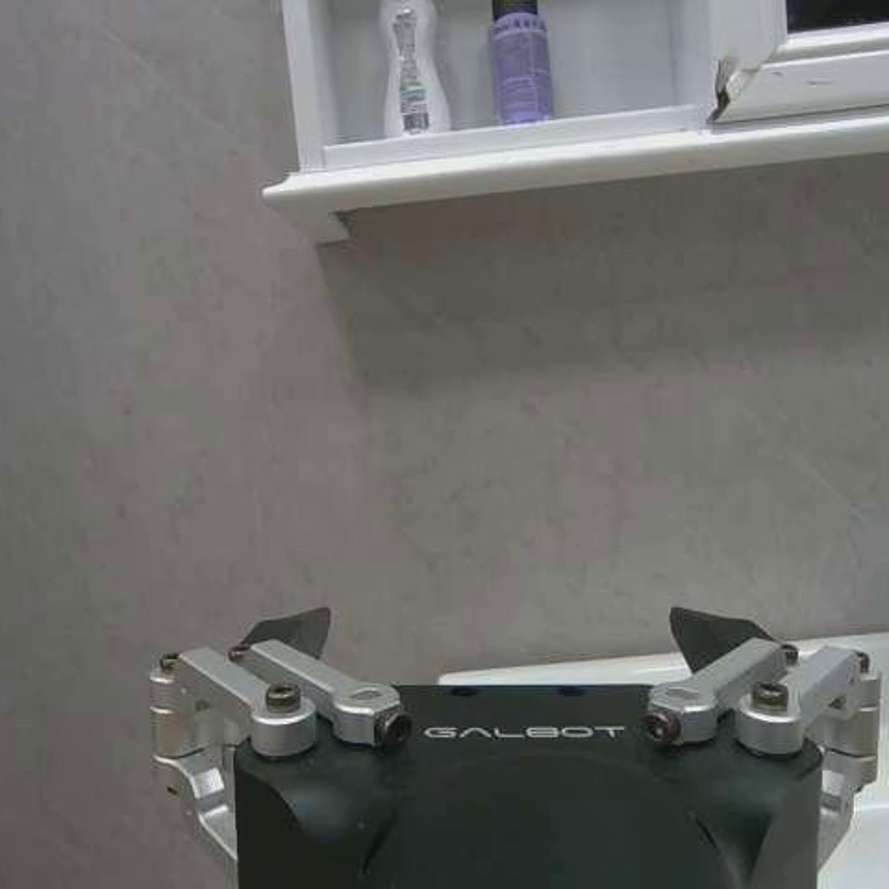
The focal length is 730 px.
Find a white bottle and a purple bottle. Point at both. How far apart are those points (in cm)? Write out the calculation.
White bottle: pixel (417, 106), depth ≈ 52.6 cm
Purple bottle: pixel (521, 60), depth ≈ 52.7 cm
Gap in the image plane ≈ 8.3 cm
Depth gap = 52.7 − 52.6 = 0.1 cm
Distance = √(gap in the image plane² + depth gap²) = √(8.3² + 0.1²) = 8.3 cm
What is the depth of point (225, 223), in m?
0.607
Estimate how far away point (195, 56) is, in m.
0.597
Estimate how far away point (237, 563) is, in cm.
63.2
